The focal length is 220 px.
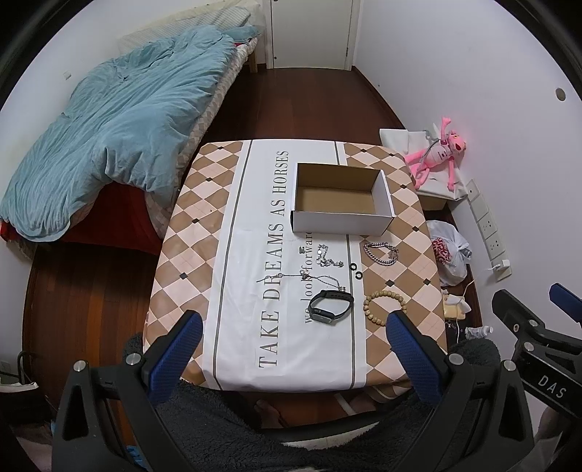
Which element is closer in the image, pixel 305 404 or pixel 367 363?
pixel 367 363

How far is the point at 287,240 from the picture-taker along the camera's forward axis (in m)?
0.418

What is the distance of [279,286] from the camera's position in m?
0.378

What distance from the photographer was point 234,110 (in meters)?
1.401

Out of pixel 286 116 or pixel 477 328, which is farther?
pixel 286 116

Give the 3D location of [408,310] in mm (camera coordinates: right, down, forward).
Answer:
(210, 116, 356)

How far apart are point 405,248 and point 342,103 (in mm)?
1553

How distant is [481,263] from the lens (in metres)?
0.696

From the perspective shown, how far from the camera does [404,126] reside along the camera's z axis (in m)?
1.210

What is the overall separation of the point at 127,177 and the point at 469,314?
1291 millimetres

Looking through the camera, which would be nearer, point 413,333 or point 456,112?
point 413,333

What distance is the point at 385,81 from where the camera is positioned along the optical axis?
128.6 centimetres

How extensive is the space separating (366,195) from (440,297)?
0.886 feet

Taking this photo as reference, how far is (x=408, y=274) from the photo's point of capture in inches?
15.22

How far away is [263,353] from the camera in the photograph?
1.070ft

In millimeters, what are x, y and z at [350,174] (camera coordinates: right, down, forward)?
(120, -149, 434)

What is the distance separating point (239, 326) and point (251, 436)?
188mm

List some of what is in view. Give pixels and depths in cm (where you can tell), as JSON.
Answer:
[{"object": "empty white cardboard box", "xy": [342, 218], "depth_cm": 37.5}, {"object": "black smart band", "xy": [330, 305]}, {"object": "wooden bead bracelet", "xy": [384, 307]}, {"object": "silver chain bracelet", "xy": [381, 253]}, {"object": "blue duvet", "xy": [120, 134], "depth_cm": 36.8}]
